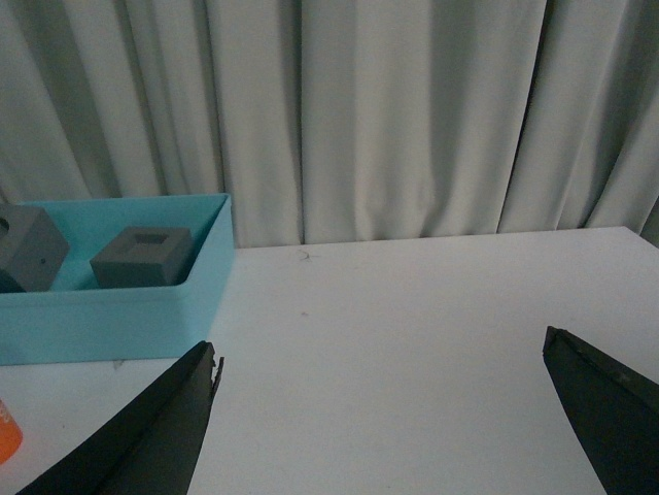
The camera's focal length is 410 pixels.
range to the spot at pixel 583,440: 8.8 centimetres
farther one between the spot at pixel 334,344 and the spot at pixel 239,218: the spot at pixel 239,218
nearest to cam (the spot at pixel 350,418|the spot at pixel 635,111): the spot at pixel 350,418
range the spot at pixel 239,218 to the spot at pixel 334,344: 26.4 centimetres
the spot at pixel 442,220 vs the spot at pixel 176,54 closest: the spot at pixel 176,54
